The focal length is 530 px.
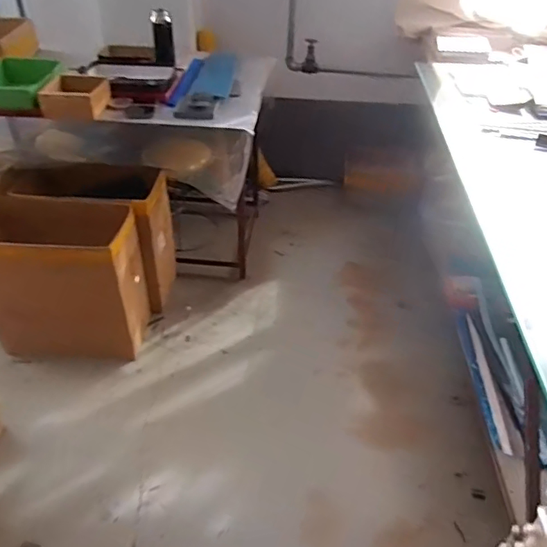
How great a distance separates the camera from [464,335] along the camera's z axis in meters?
1.843

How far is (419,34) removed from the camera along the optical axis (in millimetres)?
2218

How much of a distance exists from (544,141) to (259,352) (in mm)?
1165

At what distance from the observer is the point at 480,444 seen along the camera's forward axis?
159.2cm

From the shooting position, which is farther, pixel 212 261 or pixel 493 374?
pixel 212 261

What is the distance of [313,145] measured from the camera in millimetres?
2645

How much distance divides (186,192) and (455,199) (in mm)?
1188

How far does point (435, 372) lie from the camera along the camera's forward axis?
1.784 meters

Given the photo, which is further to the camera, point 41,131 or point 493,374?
point 41,131

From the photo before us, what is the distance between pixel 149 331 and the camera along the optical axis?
200.6cm

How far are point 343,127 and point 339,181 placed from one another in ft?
0.877

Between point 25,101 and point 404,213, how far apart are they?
1.540 m

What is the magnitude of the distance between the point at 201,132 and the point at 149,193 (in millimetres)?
662

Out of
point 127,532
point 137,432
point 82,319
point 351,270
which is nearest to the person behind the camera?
point 127,532

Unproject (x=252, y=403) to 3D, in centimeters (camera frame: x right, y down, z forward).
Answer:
(-7.0, 42.9, 174.9)

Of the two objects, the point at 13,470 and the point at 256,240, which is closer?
the point at 13,470

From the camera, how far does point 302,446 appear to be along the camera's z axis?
5.356 ft

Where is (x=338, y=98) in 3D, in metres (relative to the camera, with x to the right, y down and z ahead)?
(0.300, -0.803, 2.466)

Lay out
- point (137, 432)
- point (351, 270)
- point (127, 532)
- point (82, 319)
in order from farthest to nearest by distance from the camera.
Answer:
point (351, 270) → point (82, 319) → point (137, 432) → point (127, 532)

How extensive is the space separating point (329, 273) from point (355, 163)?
0.688 metres

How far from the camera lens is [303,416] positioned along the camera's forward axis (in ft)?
5.597

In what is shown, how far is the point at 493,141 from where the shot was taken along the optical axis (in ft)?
5.831

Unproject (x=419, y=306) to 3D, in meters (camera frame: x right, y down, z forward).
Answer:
(0.537, 0.123, 1.960)
